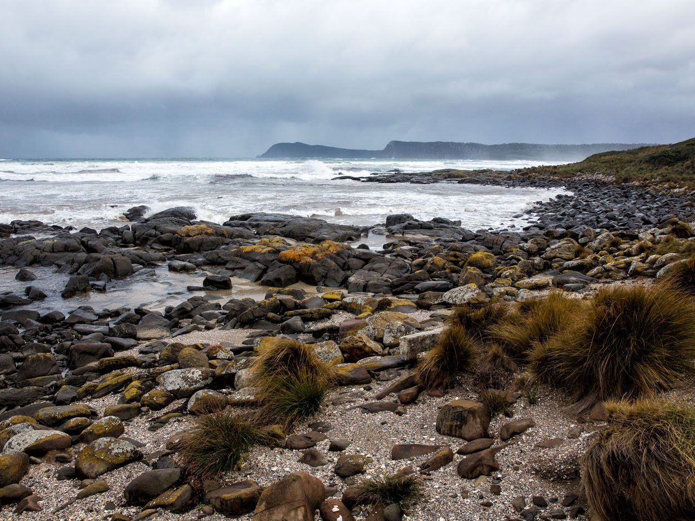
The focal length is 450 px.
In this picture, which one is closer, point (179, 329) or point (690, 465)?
point (690, 465)

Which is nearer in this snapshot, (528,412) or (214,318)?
(528,412)

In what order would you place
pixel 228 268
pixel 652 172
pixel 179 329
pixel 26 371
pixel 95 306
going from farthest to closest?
pixel 652 172 > pixel 228 268 > pixel 95 306 > pixel 179 329 > pixel 26 371

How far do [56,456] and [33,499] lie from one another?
0.62 metres

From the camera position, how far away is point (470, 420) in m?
3.75

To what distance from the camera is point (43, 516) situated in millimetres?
3233

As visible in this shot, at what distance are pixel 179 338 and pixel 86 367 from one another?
1547mm

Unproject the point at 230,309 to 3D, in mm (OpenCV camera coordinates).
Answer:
(-2321, 963, 8947)

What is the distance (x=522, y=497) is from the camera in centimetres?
288

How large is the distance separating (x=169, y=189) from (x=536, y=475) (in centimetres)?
3981

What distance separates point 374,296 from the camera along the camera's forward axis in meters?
9.31

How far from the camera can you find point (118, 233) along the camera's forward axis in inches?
720

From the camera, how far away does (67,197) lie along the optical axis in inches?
1209

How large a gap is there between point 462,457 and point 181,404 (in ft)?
10.2

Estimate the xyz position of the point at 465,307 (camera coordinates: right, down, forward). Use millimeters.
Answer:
(1457, 586, 5583)

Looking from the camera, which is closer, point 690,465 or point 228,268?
point 690,465

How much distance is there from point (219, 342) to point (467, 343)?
14.1ft

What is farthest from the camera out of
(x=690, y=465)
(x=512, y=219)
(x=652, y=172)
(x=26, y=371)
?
(x=652, y=172)

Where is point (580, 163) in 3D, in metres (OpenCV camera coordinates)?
(32.78, -13.62, 63.86)

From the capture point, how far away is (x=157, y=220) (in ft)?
64.9

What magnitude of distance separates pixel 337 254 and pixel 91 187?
34.3 meters

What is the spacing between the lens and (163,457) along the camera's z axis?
3.80 metres

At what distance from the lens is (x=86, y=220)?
2219 centimetres
